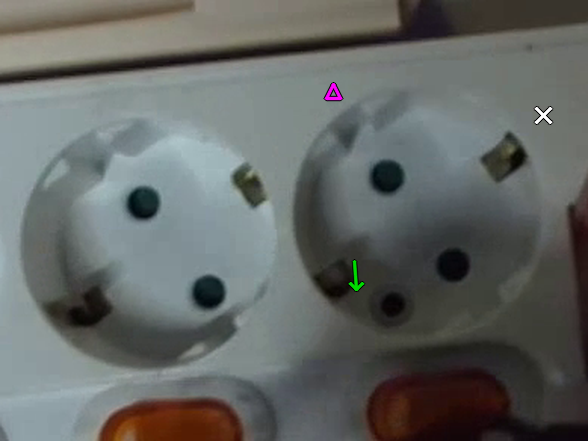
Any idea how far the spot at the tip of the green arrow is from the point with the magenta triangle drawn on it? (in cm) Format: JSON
{"estimate_cm": 3.5}

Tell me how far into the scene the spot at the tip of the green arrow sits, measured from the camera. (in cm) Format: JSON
{"estimate_cm": 19.0}

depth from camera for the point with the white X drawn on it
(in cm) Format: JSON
{"estimate_cm": 17.1}

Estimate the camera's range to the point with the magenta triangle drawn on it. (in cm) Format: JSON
{"estimate_cm": 17.5}

